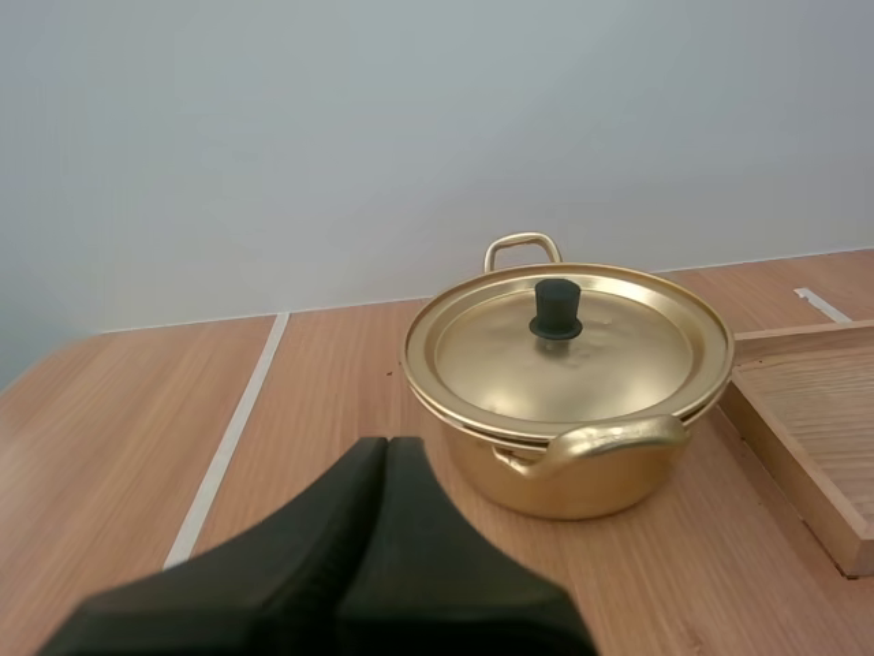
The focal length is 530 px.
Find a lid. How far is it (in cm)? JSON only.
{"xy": [538, 351], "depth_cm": 26.8}
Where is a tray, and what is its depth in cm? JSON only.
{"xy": [799, 395], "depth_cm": 31.7}
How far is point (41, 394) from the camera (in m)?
0.421
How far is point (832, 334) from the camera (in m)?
0.347
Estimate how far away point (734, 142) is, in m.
0.437
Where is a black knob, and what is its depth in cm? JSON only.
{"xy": [556, 294], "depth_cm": 26.7}
